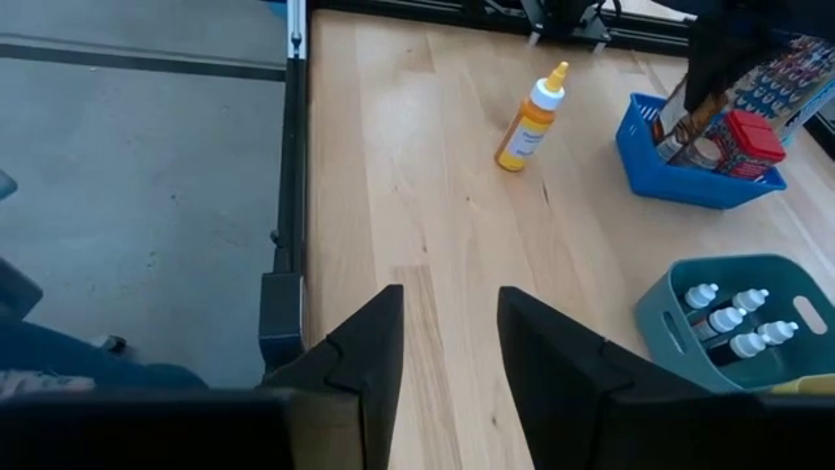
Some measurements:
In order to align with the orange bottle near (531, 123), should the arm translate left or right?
right
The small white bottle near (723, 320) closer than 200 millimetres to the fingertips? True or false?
false
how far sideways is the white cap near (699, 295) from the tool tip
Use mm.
230 millimetres right
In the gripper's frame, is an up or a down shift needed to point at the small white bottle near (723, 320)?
down
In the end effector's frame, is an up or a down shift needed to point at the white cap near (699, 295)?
down
